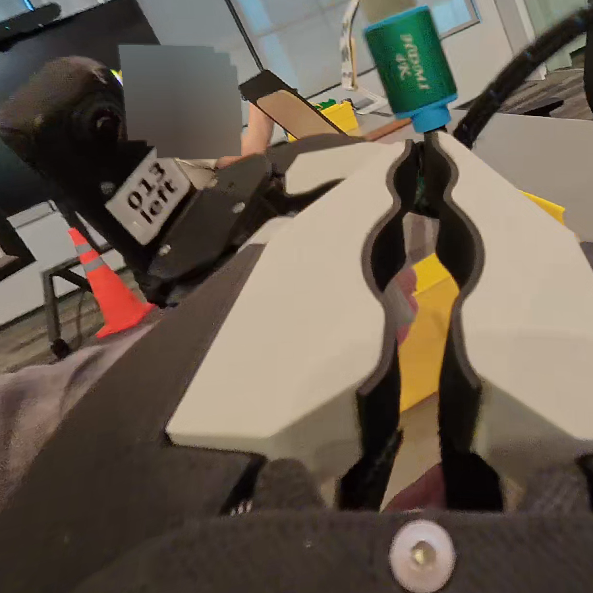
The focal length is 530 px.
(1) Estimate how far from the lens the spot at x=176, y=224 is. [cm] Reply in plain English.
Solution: Looks like 27.3 cm.
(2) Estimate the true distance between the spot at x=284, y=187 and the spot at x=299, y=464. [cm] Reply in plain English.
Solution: roughly 17.9 cm
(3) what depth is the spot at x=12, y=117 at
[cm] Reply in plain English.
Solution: Somewhere near 21.1 cm.
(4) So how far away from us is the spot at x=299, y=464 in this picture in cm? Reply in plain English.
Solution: Roughly 6.7 cm from the viewpoint.
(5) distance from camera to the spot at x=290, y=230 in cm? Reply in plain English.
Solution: Close to 10.0 cm.
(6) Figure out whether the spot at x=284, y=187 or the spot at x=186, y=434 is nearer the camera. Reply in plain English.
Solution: The spot at x=186, y=434 is the nearer one.
